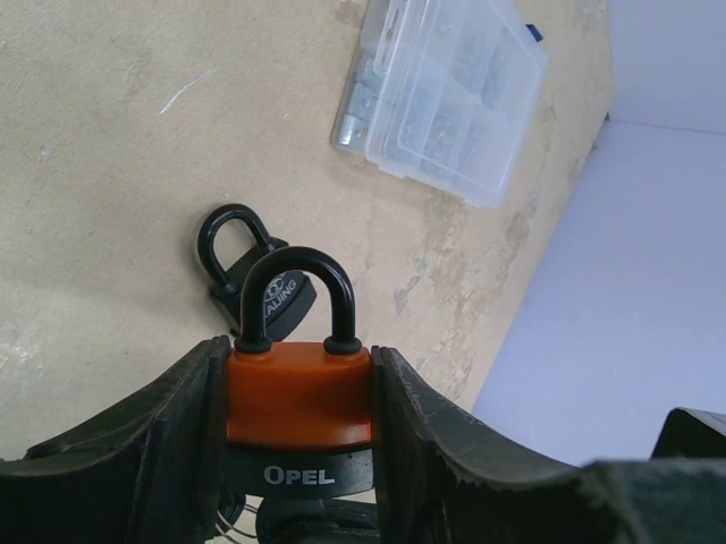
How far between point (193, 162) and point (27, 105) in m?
0.076

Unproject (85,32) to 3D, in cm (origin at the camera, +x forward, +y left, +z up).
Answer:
(18.1, 10.8, 9.3)

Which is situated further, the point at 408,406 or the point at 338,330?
the point at 338,330

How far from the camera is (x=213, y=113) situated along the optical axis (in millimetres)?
237

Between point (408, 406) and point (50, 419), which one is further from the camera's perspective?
point (50, 419)

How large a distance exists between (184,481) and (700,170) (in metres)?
0.877

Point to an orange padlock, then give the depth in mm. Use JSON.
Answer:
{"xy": [300, 396], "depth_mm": 133}

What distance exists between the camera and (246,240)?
280 millimetres

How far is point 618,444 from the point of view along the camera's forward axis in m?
0.680

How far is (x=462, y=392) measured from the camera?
67.8 cm

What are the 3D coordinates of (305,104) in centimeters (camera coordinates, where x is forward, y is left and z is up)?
(28.3, 3.4, 9.8)

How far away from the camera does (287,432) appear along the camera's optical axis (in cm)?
13.5

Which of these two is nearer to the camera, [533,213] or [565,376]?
[533,213]

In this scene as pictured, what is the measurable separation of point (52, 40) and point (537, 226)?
63.3 centimetres

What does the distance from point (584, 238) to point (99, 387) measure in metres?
0.750

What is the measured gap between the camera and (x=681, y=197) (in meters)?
0.756

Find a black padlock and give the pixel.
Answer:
(277, 296)

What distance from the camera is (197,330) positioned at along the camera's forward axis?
27.3cm

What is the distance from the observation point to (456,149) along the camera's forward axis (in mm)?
353
